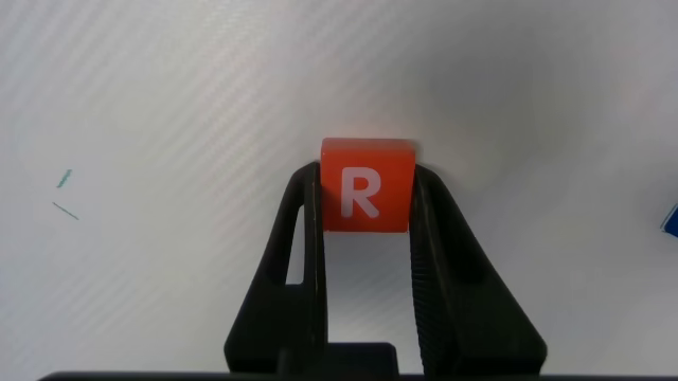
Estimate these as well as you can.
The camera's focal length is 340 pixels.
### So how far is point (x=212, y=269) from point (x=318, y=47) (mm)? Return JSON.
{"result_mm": 95}

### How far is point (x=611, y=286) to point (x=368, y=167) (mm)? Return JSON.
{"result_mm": 120}

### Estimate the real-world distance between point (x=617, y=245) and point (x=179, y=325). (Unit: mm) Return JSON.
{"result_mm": 185}

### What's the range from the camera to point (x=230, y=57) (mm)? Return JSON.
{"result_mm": 108}

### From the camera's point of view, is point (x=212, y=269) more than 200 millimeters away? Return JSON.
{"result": false}

